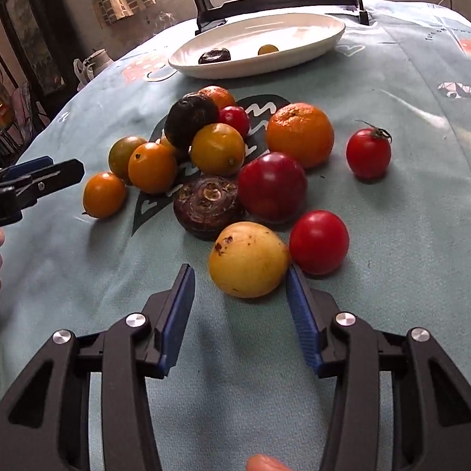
Which horizontal direction does the red tomato at (318, 242) take toward the dark brown fruit at (209, 207) in this image, right or left?
Answer:
Left.
Given the location of the dark red fruit at (272, 187), what camera-frame translation (left/right, up/down, forward/back) would bring the yellow fruit at (248, 259) to it?
Answer:
Right 13 millimetres / up 32 millimetres / forward 25 millimetres.
In the robot's view, is the yellow fruit at (248, 259) wider than 68 millimetres? Yes or no?
Answer:
No.
